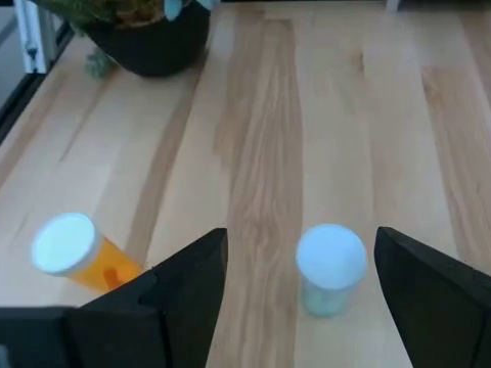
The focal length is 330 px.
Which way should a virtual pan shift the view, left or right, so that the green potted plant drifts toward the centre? left
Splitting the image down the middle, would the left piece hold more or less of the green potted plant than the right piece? more
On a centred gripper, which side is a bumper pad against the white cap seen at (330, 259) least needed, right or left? left
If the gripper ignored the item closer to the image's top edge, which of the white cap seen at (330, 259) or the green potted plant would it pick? the white cap
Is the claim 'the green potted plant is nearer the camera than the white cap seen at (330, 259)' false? yes
